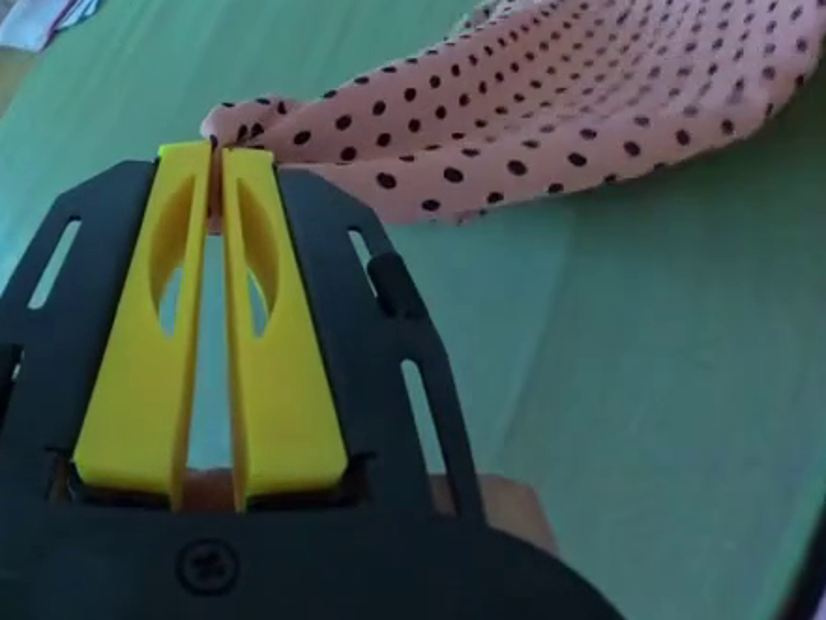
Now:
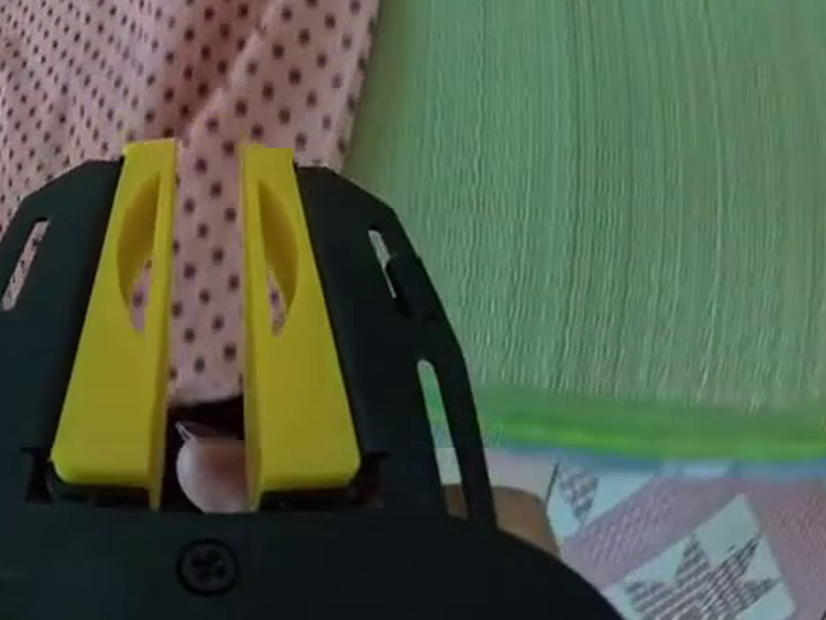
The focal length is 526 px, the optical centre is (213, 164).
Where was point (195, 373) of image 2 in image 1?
hidden
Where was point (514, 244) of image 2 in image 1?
hidden
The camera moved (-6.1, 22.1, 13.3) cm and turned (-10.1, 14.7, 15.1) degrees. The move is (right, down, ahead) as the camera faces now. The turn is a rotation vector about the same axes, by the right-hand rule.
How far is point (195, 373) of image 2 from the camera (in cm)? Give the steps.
Match in image 1: hidden, so can't triangulate
Depth ≈ 39.7 cm
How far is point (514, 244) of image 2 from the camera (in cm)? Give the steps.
Match in image 1: hidden, so can't triangulate
Depth ≈ 32.4 cm
